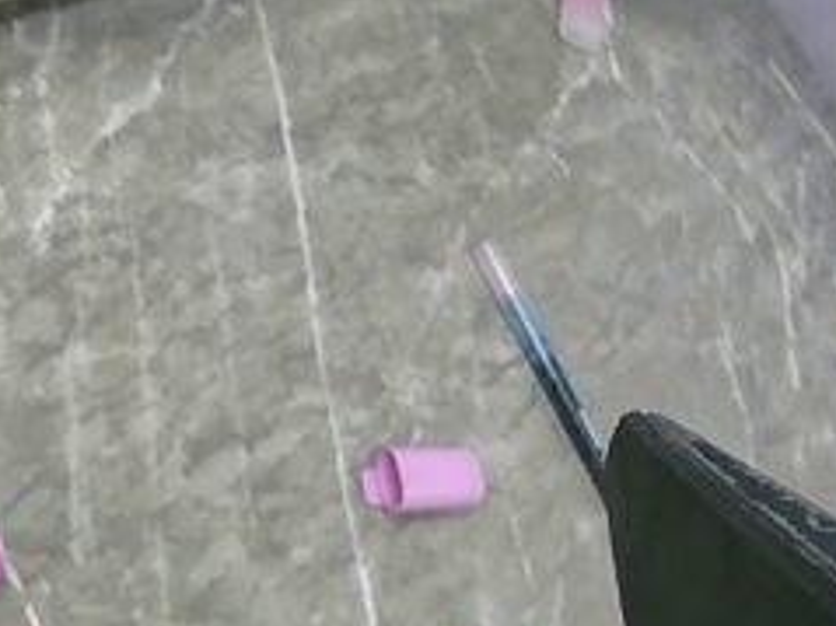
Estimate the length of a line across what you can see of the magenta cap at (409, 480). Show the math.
Actual size ≈ 4.6 cm
Edge pixels: (358, 480), (484, 480)
Size in the image = 484 − 358 = 126 px
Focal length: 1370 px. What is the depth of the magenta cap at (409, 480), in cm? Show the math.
Depth = focal length × actual size ÷ size in the image = 1370 × 4.6 ÷ 126 = 50.0 cm
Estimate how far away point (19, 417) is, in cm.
44.4
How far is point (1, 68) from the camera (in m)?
0.507
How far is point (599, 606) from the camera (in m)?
0.530
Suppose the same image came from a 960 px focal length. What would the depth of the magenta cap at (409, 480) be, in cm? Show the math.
Depth = focal length × actual size ÷ size in the image = 960 × 4.6 ÷ 126 = 35.0 cm
